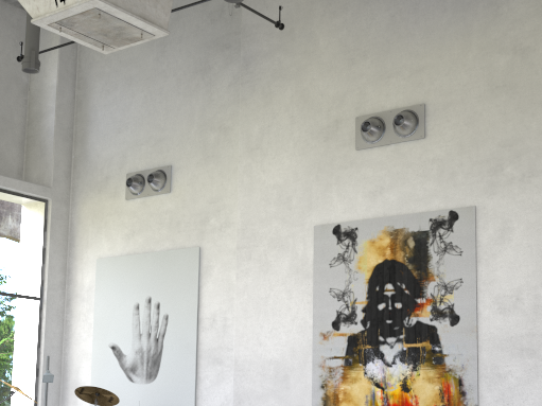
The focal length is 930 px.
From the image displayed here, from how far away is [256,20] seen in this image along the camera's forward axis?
1417cm

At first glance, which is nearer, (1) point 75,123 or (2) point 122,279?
(2) point 122,279

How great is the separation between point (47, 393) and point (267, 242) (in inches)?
186

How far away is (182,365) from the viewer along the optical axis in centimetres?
1432

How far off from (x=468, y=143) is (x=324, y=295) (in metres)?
2.74

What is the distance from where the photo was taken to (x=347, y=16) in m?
13.2

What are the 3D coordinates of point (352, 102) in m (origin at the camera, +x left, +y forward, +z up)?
(-1.10, 12.83, 1.36)

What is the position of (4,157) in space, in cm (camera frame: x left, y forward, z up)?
(475, 1658, 81)

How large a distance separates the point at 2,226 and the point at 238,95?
104ft

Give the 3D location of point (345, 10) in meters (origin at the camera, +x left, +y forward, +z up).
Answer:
(-1.02, 13.20, 2.66)

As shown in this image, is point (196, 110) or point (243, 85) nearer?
point (243, 85)

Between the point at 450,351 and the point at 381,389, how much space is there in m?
1.06

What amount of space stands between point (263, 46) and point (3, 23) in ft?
18.5

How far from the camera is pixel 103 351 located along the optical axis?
15.4 metres

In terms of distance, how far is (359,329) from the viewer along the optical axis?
12054mm

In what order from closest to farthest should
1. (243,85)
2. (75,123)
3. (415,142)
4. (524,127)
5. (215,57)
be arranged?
1. (524,127)
2. (415,142)
3. (243,85)
4. (215,57)
5. (75,123)

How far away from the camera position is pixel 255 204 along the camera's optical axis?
13.5 meters

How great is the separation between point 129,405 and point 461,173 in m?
6.70

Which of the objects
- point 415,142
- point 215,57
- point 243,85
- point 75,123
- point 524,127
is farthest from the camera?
point 75,123

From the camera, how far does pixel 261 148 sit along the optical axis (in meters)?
13.6

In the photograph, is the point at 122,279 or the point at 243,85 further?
the point at 122,279

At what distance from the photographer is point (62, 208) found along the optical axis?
54.0 feet

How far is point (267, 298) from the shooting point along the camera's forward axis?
13.1 metres
